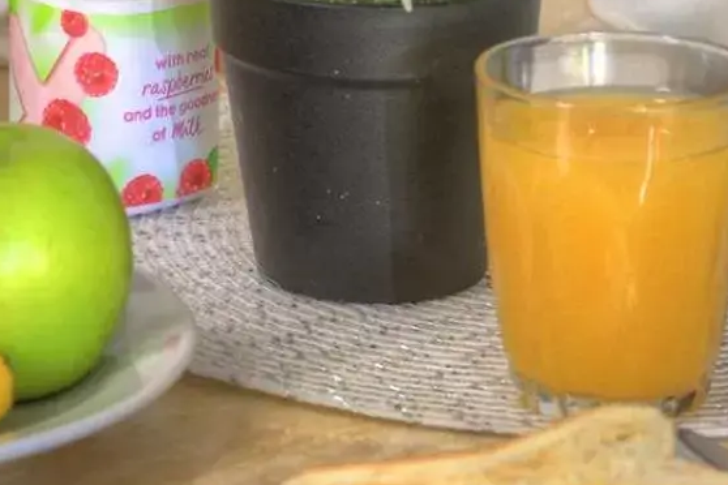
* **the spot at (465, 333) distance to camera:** 94.3cm
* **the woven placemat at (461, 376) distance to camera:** 90.9cm
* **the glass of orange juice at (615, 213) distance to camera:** 86.0cm
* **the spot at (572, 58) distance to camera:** 88.9cm
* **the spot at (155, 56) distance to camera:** 101.4cm
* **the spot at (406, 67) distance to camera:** 93.1cm
